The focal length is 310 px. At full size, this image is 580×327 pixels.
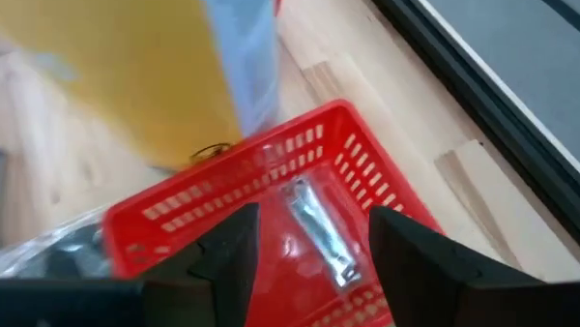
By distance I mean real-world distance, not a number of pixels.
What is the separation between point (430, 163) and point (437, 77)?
7.8 cm

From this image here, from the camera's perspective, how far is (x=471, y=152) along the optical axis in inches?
9.20

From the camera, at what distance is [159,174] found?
232 millimetres

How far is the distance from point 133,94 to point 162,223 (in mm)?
101

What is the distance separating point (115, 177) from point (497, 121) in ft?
0.926

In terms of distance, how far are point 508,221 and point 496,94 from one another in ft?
0.305

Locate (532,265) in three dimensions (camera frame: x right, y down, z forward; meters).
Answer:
(0.156, 0.066, 0.203)

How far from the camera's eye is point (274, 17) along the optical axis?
0.144 m

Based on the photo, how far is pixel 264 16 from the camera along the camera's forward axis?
0.421 ft

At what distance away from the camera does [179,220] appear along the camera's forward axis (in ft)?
0.649

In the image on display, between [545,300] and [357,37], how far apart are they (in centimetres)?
26.9

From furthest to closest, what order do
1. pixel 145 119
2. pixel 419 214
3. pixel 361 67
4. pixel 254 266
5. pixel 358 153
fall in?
pixel 361 67 > pixel 358 153 > pixel 419 214 > pixel 145 119 > pixel 254 266

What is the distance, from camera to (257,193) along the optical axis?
0.720 ft

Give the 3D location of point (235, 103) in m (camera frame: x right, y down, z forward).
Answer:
(-0.025, -0.028, 0.145)

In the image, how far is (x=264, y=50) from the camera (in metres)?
0.142

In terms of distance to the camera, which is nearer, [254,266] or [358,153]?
[254,266]

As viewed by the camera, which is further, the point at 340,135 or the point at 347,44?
the point at 347,44

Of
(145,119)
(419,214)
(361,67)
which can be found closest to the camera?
(145,119)

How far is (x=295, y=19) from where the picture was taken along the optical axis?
287 millimetres

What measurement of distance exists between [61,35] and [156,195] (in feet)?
0.328

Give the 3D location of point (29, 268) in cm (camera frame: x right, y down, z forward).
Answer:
(-17.4, 7.0, 20.6)

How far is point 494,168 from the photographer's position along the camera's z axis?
22.8 centimetres
